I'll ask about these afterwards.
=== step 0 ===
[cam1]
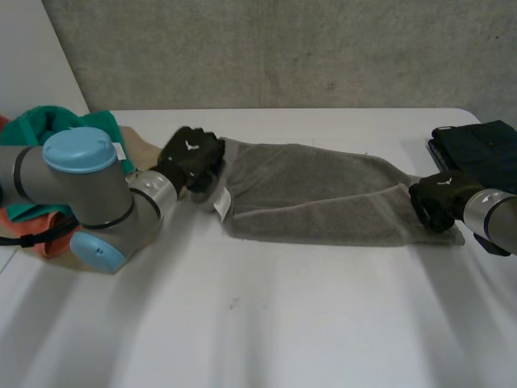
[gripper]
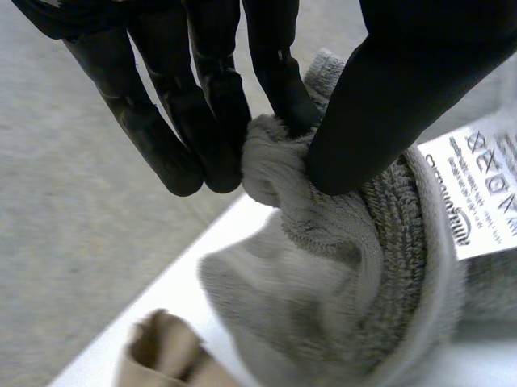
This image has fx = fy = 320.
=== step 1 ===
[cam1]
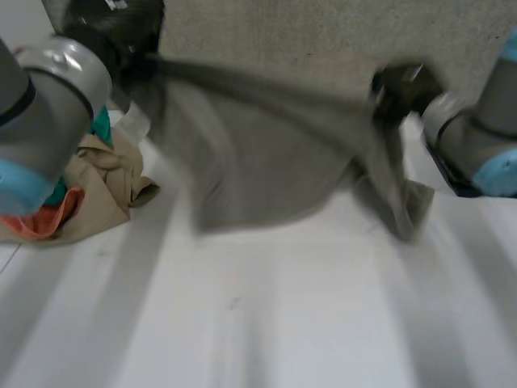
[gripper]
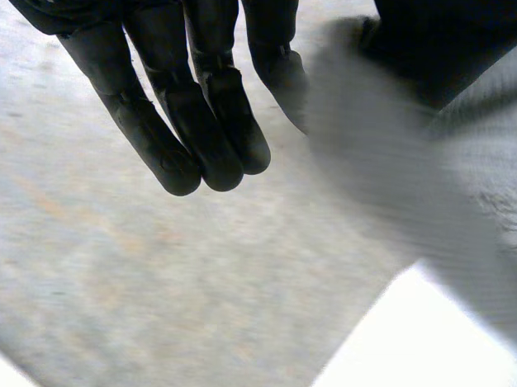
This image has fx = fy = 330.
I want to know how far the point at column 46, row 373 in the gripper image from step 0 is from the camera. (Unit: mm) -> 464 mm.
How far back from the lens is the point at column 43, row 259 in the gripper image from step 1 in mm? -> 579 mm.
